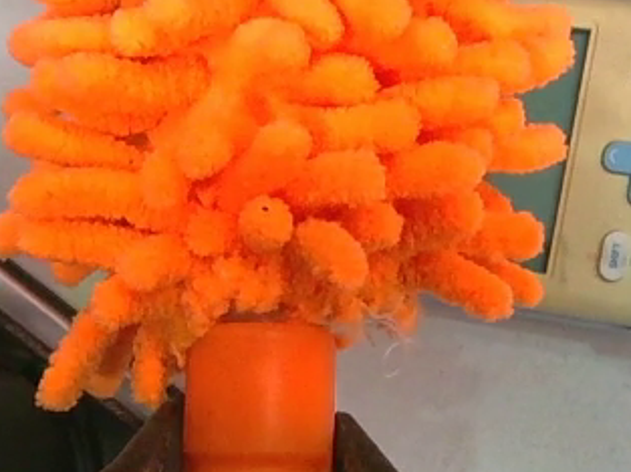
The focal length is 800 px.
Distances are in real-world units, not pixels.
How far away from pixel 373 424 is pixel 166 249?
11.8cm

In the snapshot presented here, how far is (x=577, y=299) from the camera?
196mm

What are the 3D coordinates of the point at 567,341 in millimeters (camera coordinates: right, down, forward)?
(65, 28, 209)

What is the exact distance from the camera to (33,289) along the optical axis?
228mm

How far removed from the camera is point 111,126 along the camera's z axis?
11.8cm

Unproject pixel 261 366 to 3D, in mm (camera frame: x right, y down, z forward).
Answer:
(-8, 19, 115)

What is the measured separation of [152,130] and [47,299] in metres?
0.13

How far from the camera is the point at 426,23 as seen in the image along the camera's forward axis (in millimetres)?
116

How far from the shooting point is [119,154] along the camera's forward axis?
11.8 cm

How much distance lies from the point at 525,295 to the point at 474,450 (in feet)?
0.29

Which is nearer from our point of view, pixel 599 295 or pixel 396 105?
pixel 396 105

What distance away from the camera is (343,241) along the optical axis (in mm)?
109

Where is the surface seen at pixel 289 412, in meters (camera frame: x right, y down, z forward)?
(-0.004, 0.026, 0.115)

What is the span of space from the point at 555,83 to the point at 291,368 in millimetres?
119

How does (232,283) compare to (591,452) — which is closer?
(232,283)

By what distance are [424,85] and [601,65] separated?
0.10 metres

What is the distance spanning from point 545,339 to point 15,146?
0.14m

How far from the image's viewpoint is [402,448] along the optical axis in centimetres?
21.1

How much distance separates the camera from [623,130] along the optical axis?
0.651ft

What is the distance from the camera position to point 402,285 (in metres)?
0.13

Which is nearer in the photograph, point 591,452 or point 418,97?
point 418,97
